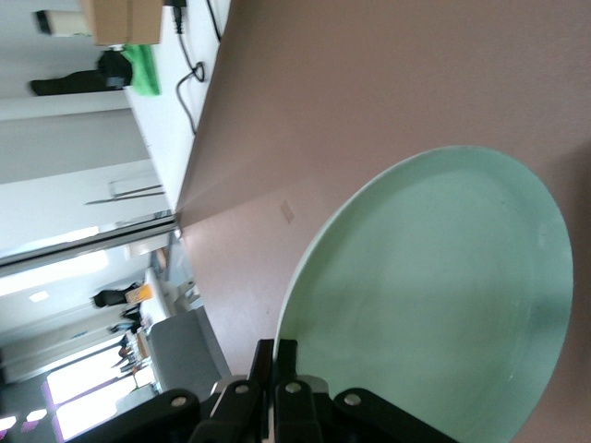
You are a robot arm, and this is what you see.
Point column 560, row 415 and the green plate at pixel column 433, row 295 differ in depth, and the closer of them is the green plate at pixel column 433, row 295.
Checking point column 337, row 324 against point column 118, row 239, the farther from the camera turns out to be point column 118, row 239.
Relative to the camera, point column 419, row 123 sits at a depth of 289 millimeters.
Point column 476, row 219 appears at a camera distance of 166 millimeters.
